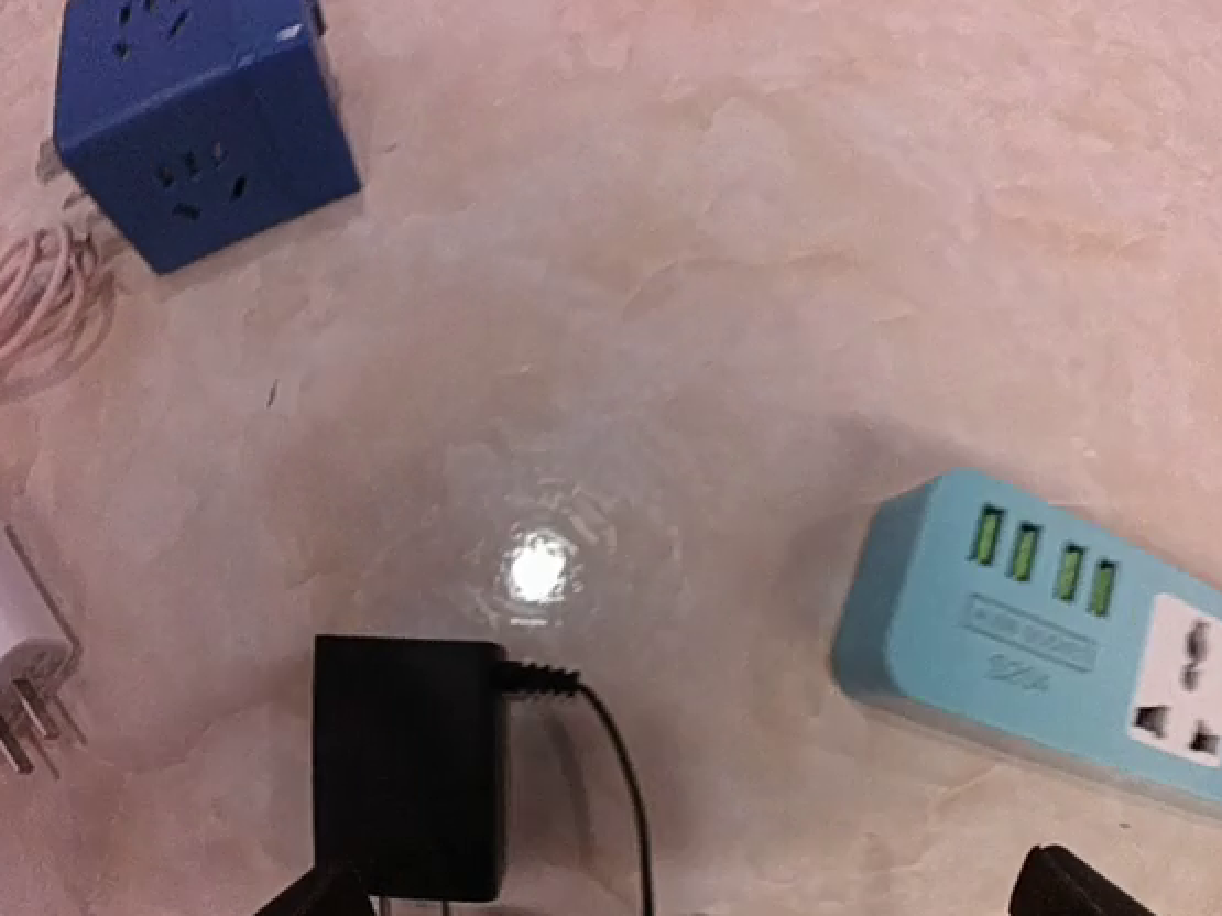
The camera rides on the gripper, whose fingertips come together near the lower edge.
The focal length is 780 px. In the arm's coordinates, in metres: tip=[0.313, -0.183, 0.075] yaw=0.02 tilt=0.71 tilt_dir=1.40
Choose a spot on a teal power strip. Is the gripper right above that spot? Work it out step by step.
Teal power strip: pixel (1009, 624)
Where the gripper would land: (641, 834)
Error right in the image: about 0.071 m
Error up in the image: about 0.040 m
Image right, in the arm's axes = (cos(yaw), sin(yaw)) = (cos(0.02), sin(0.02)) = (1.000, 0.020)
Image up, in the arm's axes = (-sin(yaw), cos(yaw)) = (-0.020, 1.000)
Move = error right * image right + error up * image up = 0.071 * (1.000, 0.020) + 0.040 * (-0.020, 1.000) = (0.070, 0.041) m
New position = tip + move = (0.313, -0.183) + (0.070, 0.041) = (0.383, -0.142) m
Distance to move = sqrt(0.070^2 + 0.041^2) = 0.081 m
Lined up (within 0.02 m)? 0.081 >= 0.02, so no
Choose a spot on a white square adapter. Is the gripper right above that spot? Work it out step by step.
White square adapter: pixel (20, 639)
Where the gripper would land: (641, 834)
Error right in the image: about -0.134 m
Error up in the image: about 0.035 m
Image right, in the arm's axes = (cos(yaw), sin(yaw)) = (cos(0.02), sin(0.02)) = (1.000, 0.020)
Image up, in the arm's axes = (-sin(yaw), cos(yaw)) = (-0.020, 1.000)
Move = error right * image right + error up * image up = -0.134 * (1.000, 0.020) + 0.035 * (-0.020, 1.000) = (-0.135, 0.032) m
New position = tip + move = (0.313, -0.183) + (-0.135, 0.032) = (0.178, -0.151) m
Distance to move = sqrt((-0.135)^2 + 0.032^2) = 0.139 m
Lined up (within 0.02 m)? 0.139 >= 0.02, so no
